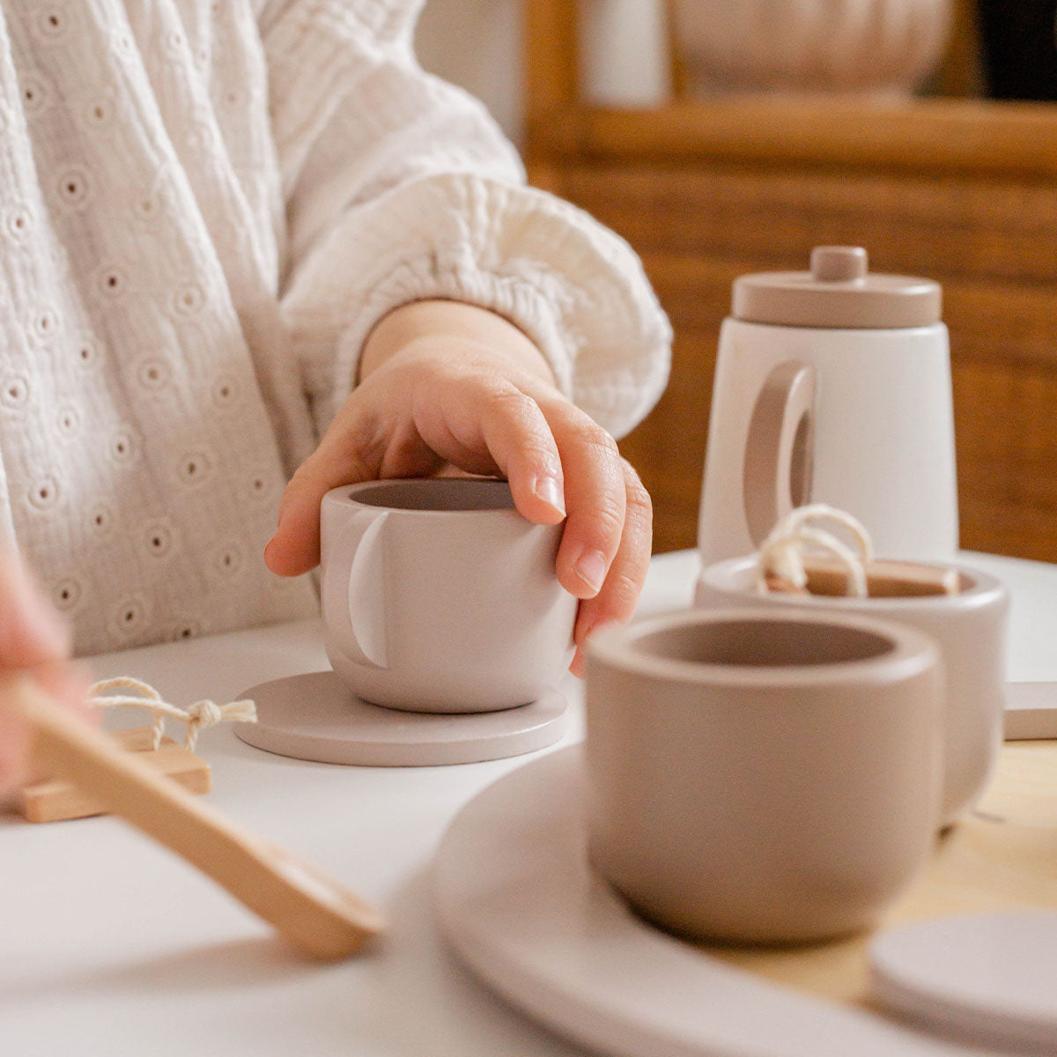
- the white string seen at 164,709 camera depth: 50 centimetres
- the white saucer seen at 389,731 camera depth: 51 centimetres
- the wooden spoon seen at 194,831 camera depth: 38 centimetres
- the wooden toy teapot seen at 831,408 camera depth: 63 centimetres
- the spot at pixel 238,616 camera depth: 72 centimetres
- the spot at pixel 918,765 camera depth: 38 centimetres
